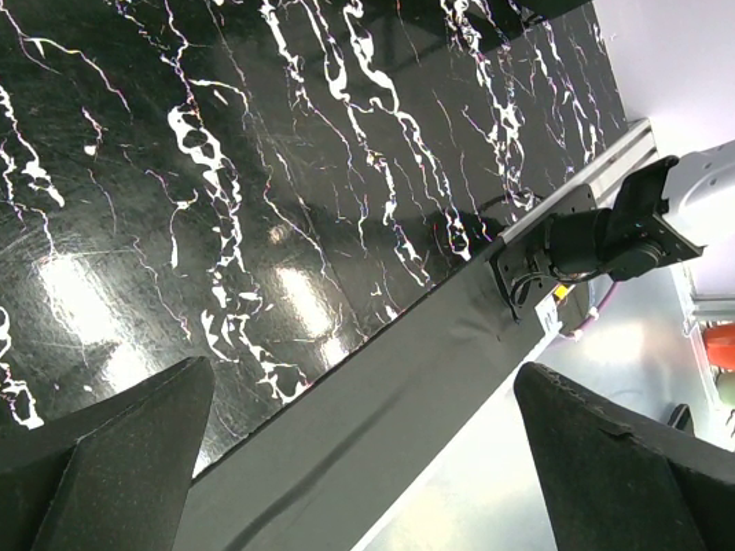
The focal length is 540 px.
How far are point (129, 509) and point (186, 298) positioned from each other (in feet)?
0.796

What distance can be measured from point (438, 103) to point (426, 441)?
294mm

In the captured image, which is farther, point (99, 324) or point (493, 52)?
point (493, 52)

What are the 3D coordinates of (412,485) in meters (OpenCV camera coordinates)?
(0.037, 0.171, 0.426)

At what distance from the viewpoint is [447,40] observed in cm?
49.5

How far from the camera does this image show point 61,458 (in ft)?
0.251

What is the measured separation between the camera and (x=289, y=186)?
38.0cm

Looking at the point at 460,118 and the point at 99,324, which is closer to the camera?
the point at 99,324

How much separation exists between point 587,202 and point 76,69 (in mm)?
517

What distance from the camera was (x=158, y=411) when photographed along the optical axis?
11.0 centimetres

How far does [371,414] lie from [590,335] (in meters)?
0.325

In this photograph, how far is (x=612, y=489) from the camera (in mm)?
90

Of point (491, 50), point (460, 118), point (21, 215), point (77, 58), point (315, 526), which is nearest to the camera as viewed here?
point (21, 215)

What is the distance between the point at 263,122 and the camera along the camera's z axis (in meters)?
0.371

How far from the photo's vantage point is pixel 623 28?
2.280 ft

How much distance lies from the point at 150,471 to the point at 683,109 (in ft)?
2.592

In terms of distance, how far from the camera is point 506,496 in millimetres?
497

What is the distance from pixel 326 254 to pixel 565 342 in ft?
1.038

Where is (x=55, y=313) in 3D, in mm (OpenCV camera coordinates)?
(-167, 21, 285)

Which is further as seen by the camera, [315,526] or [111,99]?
[315,526]

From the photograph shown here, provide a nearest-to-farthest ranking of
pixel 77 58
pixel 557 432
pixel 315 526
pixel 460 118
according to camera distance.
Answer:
pixel 557 432 → pixel 77 58 → pixel 315 526 → pixel 460 118

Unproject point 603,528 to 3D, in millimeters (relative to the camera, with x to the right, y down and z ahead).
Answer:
(42, 45, 93)

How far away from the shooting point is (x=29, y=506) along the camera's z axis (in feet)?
0.226
